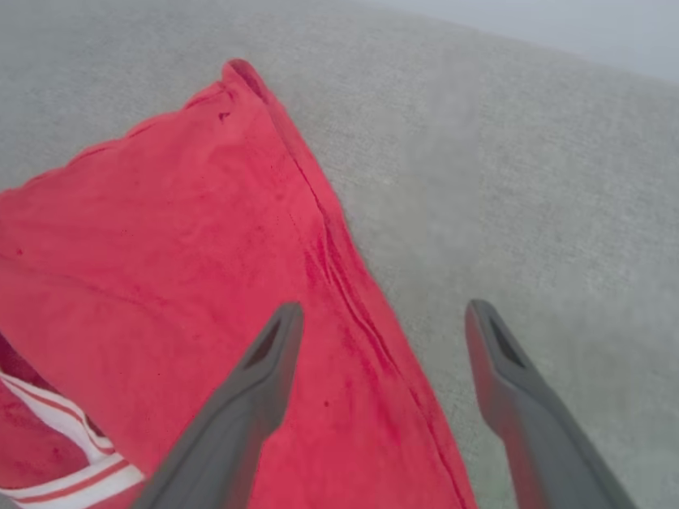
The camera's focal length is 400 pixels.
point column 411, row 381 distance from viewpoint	19 centimetres
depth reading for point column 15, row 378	21 centimetres
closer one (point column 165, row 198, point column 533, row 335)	Point column 533, row 335
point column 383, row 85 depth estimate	27 centimetres
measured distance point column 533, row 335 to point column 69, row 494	22 centimetres
